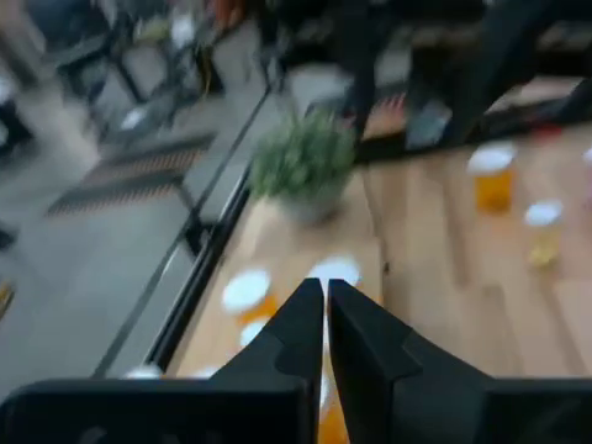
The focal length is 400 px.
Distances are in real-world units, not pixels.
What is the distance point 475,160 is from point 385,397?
45.9 centimetres

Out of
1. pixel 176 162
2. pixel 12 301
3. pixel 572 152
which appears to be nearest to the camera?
pixel 572 152

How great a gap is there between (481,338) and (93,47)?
14.639 ft

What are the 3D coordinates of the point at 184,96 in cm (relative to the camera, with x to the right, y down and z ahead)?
(-117.8, -131.6, 418.4)

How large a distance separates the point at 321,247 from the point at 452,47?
1.097ft

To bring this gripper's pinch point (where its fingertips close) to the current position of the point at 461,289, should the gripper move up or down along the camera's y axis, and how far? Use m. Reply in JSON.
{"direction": "down", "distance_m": 0.049}

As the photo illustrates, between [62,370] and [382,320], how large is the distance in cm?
222.0

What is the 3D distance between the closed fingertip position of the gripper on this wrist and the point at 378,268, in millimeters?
313

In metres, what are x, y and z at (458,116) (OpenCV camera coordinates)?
(0.085, -0.055, 0.211)

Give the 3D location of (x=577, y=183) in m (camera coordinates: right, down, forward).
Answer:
(0.332, -0.046, 0.475)

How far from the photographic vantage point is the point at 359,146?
68.0 centimetres

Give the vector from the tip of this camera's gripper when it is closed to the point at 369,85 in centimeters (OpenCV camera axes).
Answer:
(3.4, -9.8, 12.0)

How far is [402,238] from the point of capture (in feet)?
1.642

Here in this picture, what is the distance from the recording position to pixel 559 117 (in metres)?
0.555

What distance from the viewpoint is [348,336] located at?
8.0 centimetres

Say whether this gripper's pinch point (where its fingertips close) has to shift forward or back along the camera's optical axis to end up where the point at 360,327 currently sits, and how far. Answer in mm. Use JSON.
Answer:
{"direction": "back", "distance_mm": 34}

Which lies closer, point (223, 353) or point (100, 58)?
point (223, 353)

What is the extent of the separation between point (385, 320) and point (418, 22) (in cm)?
21.7

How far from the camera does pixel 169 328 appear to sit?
19.28 inches

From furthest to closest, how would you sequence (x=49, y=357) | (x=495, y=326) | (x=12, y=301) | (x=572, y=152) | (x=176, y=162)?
(x=176, y=162), (x=12, y=301), (x=49, y=357), (x=572, y=152), (x=495, y=326)

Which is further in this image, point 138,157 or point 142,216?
point 138,157

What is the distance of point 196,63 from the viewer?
157.74 inches

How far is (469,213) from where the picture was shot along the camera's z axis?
0.495m

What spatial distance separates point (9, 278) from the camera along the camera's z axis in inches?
108.76

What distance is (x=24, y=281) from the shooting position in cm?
264.6

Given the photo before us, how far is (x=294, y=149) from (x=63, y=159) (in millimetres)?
4630
